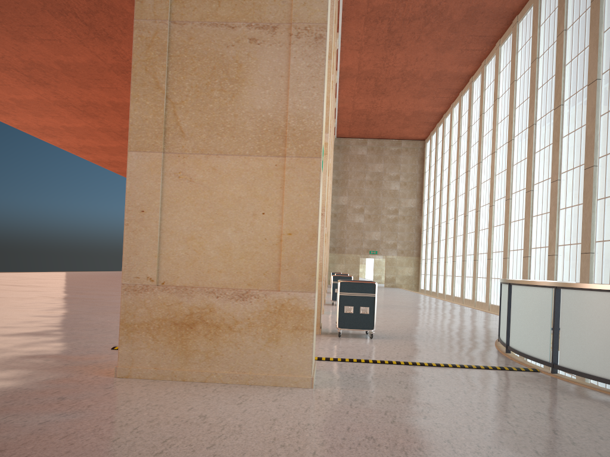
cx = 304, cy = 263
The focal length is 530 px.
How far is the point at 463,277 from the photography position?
135 feet

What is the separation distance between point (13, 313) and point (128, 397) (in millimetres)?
11526

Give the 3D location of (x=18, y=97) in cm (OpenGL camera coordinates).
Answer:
(-2816, 1627, -5187)

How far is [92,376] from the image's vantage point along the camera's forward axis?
8.17m

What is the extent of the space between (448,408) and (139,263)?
5.04 metres

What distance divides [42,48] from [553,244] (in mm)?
37642

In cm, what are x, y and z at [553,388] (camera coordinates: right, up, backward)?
(414, -209, -880)

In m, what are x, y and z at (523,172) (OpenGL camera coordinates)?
(12.19, 5.06, -29.36)

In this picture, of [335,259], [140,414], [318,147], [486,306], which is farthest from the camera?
[335,259]

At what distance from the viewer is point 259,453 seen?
16.9 ft

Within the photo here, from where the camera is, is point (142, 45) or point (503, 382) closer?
point (142, 45)

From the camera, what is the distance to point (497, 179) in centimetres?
3412

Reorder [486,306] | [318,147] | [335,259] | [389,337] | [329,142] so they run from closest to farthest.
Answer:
[318,147]
[389,337]
[329,142]
[486,306]
[335,259]

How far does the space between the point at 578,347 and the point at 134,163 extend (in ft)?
26.9

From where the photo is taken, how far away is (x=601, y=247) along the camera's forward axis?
2057 cm

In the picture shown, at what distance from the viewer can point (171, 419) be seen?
610 centimetres

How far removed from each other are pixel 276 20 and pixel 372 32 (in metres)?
28.8

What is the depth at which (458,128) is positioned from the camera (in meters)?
44.9

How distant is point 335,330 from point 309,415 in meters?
9.24

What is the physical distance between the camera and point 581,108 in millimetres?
22801

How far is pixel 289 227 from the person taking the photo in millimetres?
8072

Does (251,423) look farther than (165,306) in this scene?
No

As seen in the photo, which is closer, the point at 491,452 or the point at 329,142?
the point at 491,452
